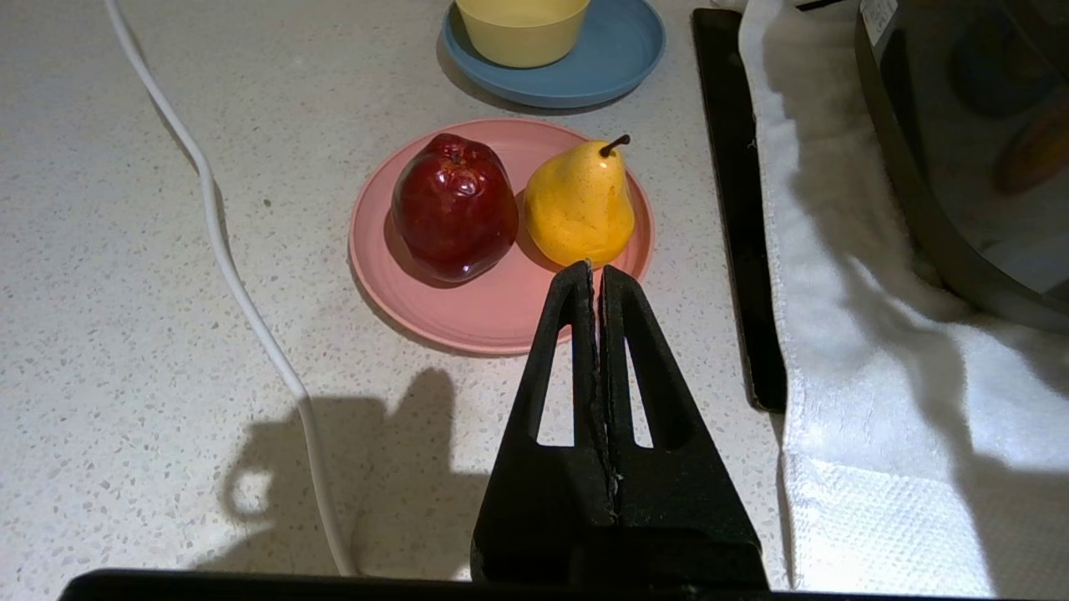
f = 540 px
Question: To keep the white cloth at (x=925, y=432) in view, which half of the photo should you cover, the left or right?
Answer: left

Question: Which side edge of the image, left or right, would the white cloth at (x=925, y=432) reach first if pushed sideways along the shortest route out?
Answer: right

